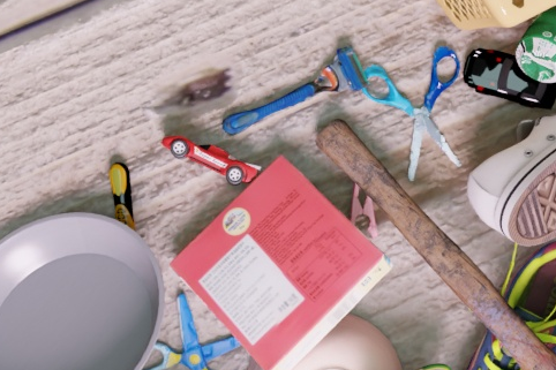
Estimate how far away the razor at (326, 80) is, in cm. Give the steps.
Opposite edges: (225, 118), (366, 70)
Physical span across the line of sight ≈ 13.7 cm
Apparent span = √((366 - 225)² + (118 - 70)²) = 149 px
Focal length ≈ 1060 px
Depth = focal length × physical span / apparent span = 1060 × 13.7 / 149 = 97.5 cm
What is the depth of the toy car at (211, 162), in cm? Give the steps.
Opposite edges: (165, 137), (253, 179)
Physical span across the line of sight ≈ 8.9 cm
Apparent span = √((253 - 165)² + (179 - 137)²) = 98 px
Depth = focal length × physical span / apparent span = 1060 × 8.9 / 98 = 96.3 cm
